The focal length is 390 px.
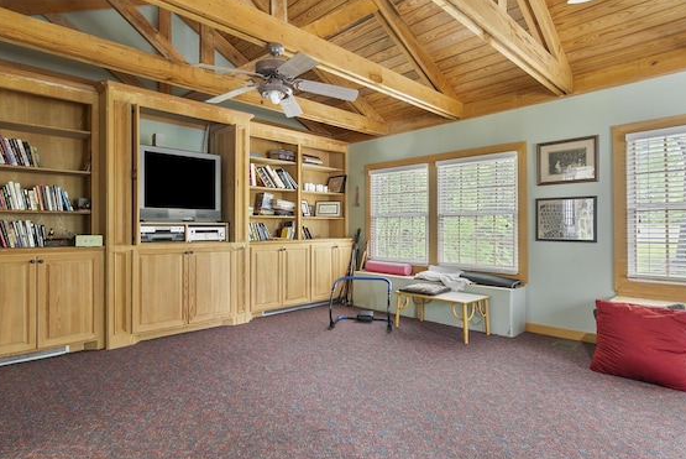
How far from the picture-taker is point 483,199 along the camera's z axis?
4754 millimetres

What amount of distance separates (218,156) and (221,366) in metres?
2.51

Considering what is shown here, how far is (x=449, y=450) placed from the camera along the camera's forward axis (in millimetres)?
1998

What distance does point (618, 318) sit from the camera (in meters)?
3.02

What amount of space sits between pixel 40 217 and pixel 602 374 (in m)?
5.19

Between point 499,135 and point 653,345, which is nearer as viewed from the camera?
point 653,345

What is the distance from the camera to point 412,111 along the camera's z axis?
550 cm

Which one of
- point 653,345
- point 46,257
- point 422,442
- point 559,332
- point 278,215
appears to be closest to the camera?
point 422,442

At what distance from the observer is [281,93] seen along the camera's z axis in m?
3.21

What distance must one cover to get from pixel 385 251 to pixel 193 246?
9.02 feet

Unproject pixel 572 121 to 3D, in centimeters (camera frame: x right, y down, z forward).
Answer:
(238, -111, 407)

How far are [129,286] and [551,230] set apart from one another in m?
4.40

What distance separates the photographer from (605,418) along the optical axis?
2324mm

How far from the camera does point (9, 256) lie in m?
3.30

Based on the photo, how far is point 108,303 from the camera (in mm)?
3764

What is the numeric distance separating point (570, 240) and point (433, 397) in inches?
97.3

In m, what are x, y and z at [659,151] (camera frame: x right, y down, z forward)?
(2.85, -0.70, 3.53)

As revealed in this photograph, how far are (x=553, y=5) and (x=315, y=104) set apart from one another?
2682mm

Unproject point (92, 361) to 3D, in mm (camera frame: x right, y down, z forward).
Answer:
(-2170, 1147, 3393)

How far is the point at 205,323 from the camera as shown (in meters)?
4.47

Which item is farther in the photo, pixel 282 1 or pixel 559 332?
pixel 559 332

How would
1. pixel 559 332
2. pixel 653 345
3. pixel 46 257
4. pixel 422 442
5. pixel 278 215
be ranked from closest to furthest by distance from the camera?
1. pixel 422 442
2. pixel 653 345
3. pixel 46 257
4. pixel 559 332
5. pixel 278 215

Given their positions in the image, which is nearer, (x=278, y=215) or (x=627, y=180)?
(x=627, y=180)
